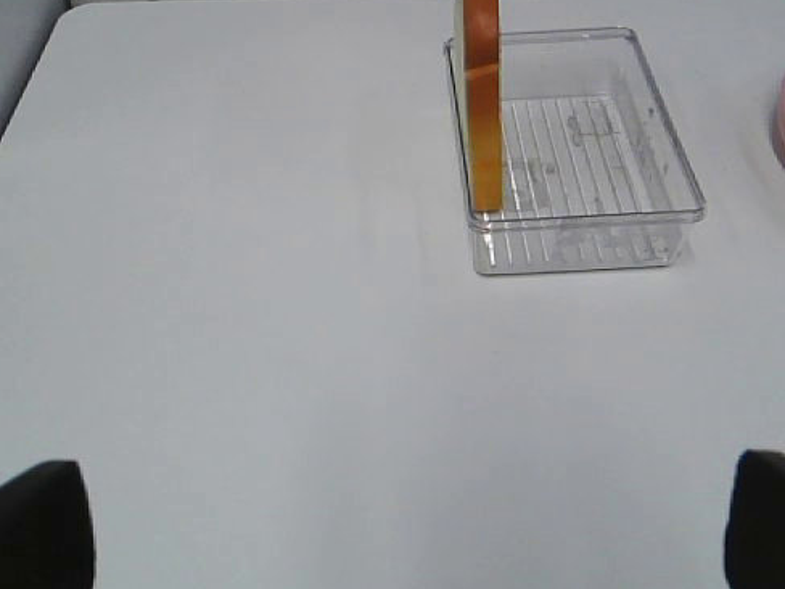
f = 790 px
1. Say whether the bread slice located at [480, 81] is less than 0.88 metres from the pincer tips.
Yep
